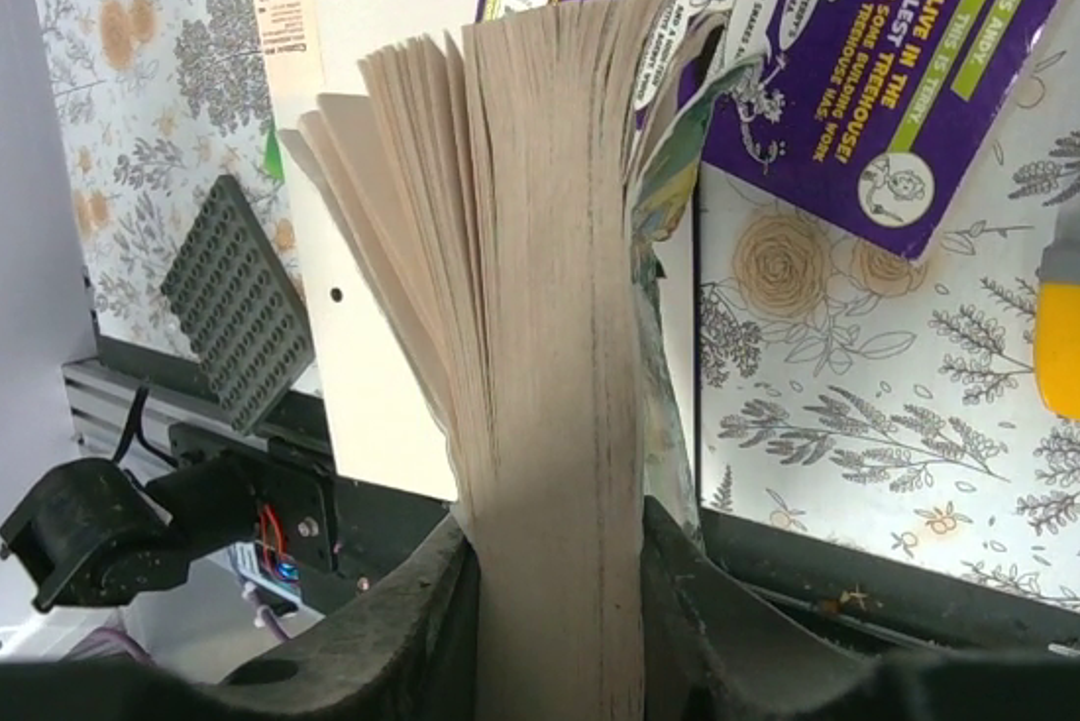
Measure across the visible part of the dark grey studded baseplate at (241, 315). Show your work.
True size: about 12.7 cm
Edge pixels: (195, 223), (282, 395)
Size in pixels = sqrt((282 - 195)^2 + (395 - 223)^2) = 193 px
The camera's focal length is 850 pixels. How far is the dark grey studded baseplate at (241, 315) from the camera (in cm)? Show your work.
Depth = focal length * true size / size in pixels = 850 * 12.7 / 193 = 55.9 cm
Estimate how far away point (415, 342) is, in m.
0.12
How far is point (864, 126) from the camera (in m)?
0.27
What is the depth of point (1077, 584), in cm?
28.4
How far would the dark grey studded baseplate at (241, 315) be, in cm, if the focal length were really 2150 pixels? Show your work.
Depth = focal length * true size / size in pixels = 2150 * 12.7 / 193 = 141.5 cm
